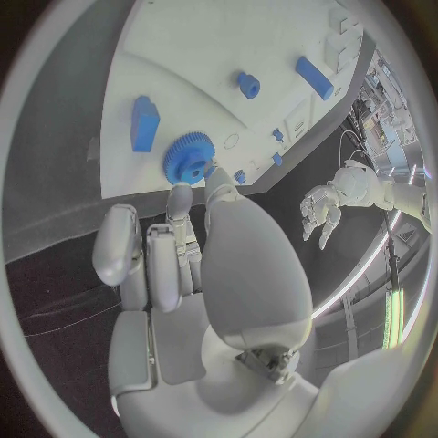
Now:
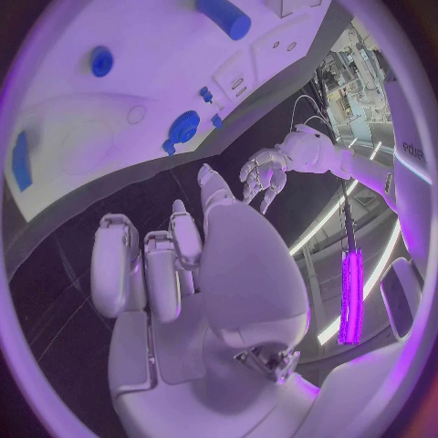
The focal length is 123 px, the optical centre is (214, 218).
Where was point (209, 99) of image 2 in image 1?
[280, 139]
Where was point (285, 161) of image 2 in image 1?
[338, 197]
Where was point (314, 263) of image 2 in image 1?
[354, 314]
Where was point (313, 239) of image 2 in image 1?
[354, 287]
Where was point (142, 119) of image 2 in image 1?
[232, 146]
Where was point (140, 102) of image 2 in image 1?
[237, 131]
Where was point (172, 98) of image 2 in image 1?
[256, 134]
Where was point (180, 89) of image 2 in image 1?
[262, 128]
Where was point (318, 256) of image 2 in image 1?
[359, 306]
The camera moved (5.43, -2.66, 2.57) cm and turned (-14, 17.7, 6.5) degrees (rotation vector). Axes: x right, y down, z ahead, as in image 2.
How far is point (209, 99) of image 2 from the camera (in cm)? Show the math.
Match in image 1: (280, 139)
Lens distortion: too large to triangulate
Depth ≈ 15.0 cm
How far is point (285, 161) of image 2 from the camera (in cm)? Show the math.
Match in image 1: (338, 197)
Lens distortion: too large to triangulate
Depth ≈ 27.1 cm
